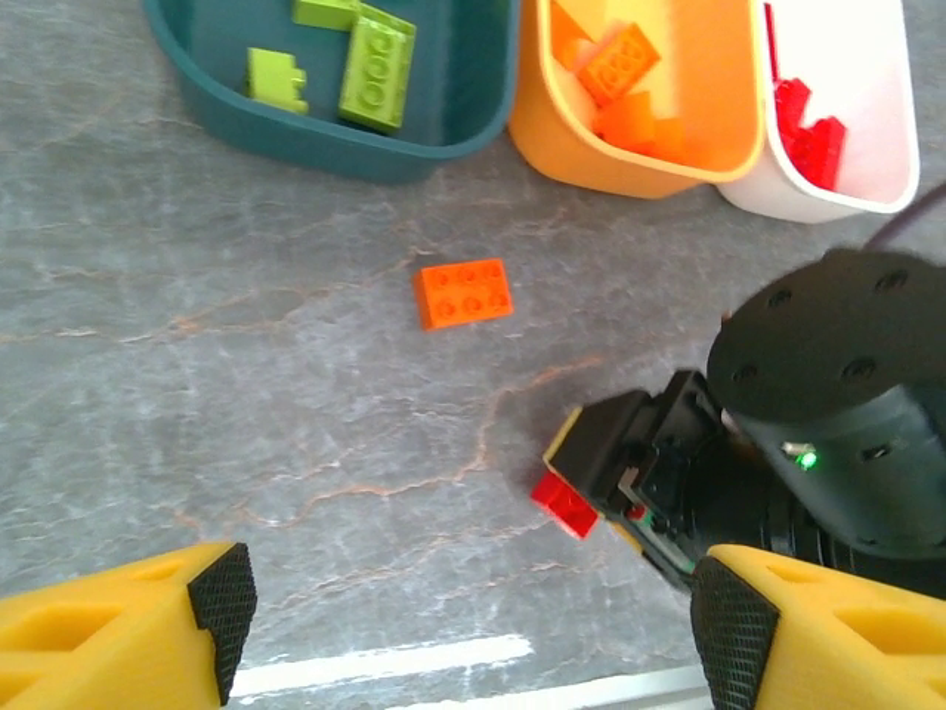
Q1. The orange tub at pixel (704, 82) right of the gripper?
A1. yes

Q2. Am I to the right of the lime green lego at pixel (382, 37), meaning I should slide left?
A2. yes

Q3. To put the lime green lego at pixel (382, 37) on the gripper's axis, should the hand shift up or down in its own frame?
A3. up

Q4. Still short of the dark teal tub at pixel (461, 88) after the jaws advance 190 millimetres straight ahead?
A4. yes

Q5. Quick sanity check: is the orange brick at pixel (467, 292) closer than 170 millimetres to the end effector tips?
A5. no

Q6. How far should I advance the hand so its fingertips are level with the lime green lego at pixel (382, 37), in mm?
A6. 291 millimetres

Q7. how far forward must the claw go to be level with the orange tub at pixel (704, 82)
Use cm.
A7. 37.2 centimetres

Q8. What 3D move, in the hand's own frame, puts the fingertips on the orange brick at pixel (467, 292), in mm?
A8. left: 4 millimetres; down: 34 millimetres; forward: 229 millimetres

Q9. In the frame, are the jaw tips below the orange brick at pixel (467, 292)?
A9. yes

